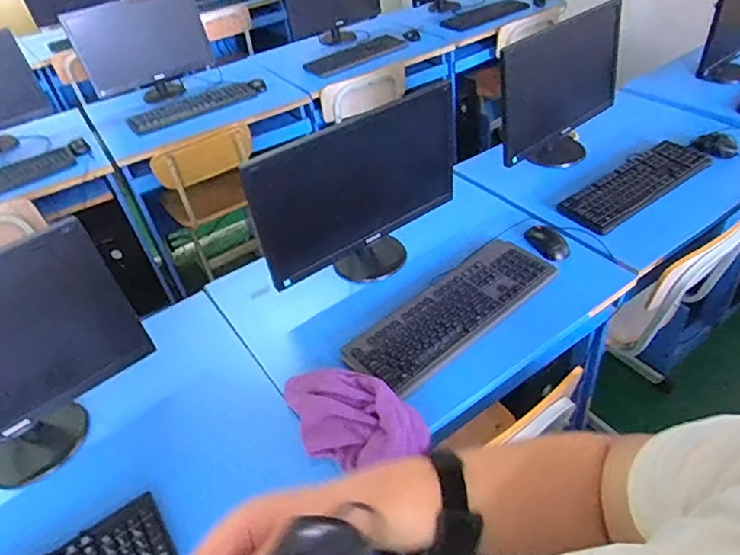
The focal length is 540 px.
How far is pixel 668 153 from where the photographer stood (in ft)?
4.482

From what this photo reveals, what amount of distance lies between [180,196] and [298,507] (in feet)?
5.575

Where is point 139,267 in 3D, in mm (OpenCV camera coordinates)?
(-864, -39, 2064)

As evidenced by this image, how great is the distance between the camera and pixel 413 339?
0.977 meters

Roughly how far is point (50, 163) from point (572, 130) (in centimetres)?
162.8

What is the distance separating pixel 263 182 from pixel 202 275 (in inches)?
57.64

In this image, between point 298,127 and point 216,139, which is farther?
point 298,127

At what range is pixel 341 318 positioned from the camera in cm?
111.7

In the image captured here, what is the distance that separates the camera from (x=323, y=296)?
1141 mm

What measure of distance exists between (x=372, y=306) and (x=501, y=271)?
0.281m

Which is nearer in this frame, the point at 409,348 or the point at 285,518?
the point at 285,518

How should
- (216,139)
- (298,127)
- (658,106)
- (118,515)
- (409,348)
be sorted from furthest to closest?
(298,127) > (216,139) > (658,106) > (409,348) > (118,515)

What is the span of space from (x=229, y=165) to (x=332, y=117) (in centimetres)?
47.1

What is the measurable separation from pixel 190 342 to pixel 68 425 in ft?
0.797

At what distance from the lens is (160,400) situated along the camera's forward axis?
3.253ft

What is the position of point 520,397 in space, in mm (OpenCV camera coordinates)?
(380, 303, 1334)

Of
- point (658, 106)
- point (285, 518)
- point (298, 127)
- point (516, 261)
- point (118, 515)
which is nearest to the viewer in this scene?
point (285, 518)

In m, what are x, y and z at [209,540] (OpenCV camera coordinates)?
(-0.096, 0.159, 0.330)

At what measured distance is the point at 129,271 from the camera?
2.035 metres

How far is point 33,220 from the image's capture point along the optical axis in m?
1.641

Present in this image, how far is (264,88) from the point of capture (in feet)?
6.878

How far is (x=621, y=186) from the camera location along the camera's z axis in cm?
126.9

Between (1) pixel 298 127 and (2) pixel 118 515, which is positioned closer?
(2) pixel 118 515
